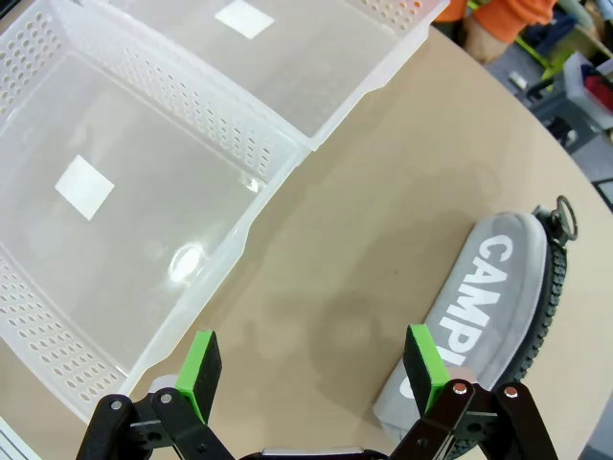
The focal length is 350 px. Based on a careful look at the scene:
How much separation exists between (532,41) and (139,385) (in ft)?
6.924

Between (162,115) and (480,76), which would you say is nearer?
(162,115)

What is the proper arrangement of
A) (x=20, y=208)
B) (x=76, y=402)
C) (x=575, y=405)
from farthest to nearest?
(x=575, y=405) > (x=20, y=208) > (x=76, y=402)

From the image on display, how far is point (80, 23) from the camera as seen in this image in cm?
20.9

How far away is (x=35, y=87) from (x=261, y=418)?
36.5 cm

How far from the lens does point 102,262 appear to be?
0.775 feet

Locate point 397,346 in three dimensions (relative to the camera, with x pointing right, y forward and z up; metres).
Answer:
(0.072, 0.265, -0.090)

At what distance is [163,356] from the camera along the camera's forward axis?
0.557ft

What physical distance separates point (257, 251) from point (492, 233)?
19.3 centimetres

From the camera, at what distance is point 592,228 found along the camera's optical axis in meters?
0.324

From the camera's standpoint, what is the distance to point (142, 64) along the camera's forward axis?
8.54 inches

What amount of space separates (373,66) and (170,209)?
0.727ft

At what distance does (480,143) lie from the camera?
0.308 meters

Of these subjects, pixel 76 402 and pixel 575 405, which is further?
pixel 575 405

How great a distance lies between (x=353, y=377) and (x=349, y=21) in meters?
0.329

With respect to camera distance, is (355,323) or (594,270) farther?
(594,270)

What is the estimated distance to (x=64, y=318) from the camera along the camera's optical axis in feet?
0.731

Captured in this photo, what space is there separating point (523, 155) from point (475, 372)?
244mm

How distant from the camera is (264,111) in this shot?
0.653 ft

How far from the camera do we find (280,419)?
24.2 cm

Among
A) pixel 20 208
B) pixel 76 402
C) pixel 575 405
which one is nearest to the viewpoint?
pixel 76 402

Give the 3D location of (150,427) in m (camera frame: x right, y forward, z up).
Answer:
(-0.048, 0.086, -0.058)

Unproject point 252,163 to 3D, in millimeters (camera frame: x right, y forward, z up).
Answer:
(-41, 250, 52)
